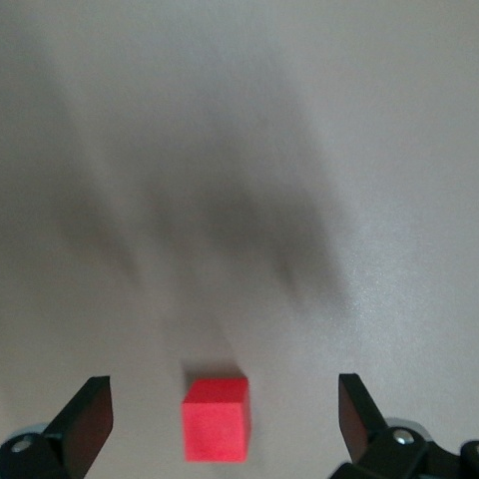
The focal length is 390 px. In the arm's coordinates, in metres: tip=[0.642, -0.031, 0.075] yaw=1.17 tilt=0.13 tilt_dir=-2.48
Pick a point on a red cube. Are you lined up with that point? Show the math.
Red cube: pixel (216, 413)
Where the gripper would land: (244, 336)
Error right in the image ≈ -0.011 m
Error up in the image ≈ -0.033 m
Image right, in the arm's axes = (cos(yaw), sin(yaw)) = (cos(1.17), sin(1.17)) = (0.390, 0.921)
Image up, in the arm's axes = (-sin(yaw), cos(yaw)) = (-0.921, 0.390)
Move = error right × image right + error up × image up = -0.011 × (0.390, 0.921) + (-0.033) × (-0.921, 0.390) = (0.026, -0.023) m
Goal = tip + move = (0.642, -0.031) + (0.026, -0.023) = (0.668, -0.054) m
Length of the move = √(0.026² + (-0.023)²) = 0.035 m
Lined up (within 0.02 m)? 0.035 ≥ 0.02, so no
